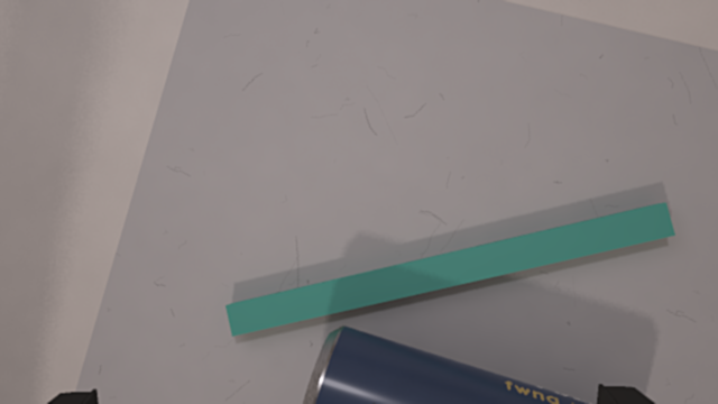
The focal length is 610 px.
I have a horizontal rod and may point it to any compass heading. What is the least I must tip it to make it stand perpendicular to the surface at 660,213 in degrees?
90
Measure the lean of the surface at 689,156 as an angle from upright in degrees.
90
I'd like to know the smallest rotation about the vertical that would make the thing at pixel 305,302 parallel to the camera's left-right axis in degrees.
13
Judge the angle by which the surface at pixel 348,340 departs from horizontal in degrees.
66
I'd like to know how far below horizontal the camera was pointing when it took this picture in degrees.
83
